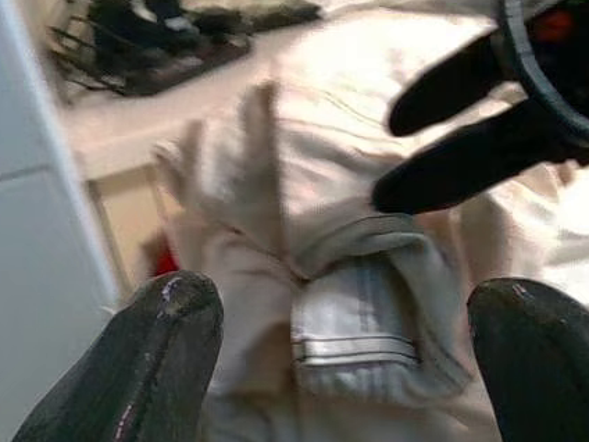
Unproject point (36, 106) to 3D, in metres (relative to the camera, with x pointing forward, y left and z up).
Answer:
(0.283, 0.128, 0.057)

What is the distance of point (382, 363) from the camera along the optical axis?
236 mm

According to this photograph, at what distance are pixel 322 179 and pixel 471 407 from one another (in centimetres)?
13.0

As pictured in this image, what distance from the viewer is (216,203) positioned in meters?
0.352

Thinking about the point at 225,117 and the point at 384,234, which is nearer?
the point at 384,234

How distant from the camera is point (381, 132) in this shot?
0.319 meters

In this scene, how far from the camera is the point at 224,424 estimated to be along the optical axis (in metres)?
0.320

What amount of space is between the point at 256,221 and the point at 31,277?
12.9 cm

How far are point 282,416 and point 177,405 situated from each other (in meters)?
0.238

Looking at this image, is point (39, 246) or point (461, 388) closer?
point (461, 388)

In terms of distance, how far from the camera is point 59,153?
0.298m

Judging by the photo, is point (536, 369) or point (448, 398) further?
point (448, 398)

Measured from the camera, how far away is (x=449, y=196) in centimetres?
24.0

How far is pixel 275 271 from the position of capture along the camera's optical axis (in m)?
0.316

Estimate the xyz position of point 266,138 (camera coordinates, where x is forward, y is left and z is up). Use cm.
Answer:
(33.9, 1.7, 4.9)

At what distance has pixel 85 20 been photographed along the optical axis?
902 millimetres

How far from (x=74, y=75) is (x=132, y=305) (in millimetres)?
922

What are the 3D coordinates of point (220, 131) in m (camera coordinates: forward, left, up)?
(0.373, 0.048, 0.058)

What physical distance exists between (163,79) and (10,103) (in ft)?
1.914

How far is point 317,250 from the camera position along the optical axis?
27.1 cm

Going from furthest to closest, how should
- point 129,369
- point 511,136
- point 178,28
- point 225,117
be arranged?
1. point 178,28
2. point 225,117
3. point 511,136
4. point 129,369

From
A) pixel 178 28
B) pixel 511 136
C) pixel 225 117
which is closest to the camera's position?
pixel 511 136

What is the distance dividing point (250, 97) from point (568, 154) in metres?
0.214
